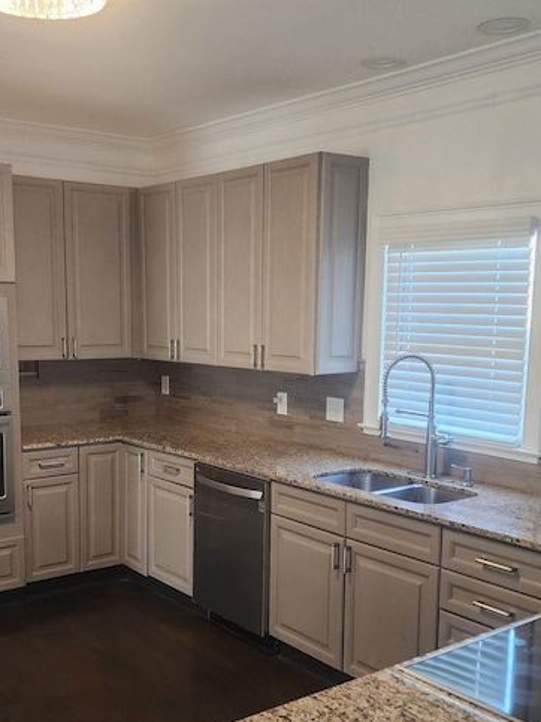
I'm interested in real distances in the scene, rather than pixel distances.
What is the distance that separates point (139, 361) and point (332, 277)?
2.01 m

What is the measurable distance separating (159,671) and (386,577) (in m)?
1.21

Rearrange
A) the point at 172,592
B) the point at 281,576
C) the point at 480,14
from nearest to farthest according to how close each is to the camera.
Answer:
the point at 480,14
the point at 281,576
the point at 172,592

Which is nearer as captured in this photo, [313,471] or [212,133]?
[313,471]

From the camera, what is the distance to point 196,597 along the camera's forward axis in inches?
168

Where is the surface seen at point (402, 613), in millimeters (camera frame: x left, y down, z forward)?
(-527, 1007, 3152)

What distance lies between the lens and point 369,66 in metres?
3.76

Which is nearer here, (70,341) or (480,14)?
(480,14)

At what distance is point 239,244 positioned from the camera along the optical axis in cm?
438

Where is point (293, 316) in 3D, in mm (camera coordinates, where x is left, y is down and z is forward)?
(-111, -216, 4072)

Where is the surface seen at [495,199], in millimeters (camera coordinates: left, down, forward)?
(-948, -672, 3569)

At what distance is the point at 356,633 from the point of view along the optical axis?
3364 mm

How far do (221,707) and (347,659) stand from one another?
1.92ft

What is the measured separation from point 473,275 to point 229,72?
4.74 ft

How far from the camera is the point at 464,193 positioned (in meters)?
3.70

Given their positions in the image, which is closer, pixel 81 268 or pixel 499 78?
pixel 499 78

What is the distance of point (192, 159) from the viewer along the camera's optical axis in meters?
5.21

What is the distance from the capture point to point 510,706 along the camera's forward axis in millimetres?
1539

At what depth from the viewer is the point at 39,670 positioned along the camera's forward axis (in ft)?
11.7

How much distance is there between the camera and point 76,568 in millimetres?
4658

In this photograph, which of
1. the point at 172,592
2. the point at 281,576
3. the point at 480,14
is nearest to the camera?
the point at 480,14

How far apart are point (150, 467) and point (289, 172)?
1.80 meters

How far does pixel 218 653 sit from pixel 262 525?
68 cm
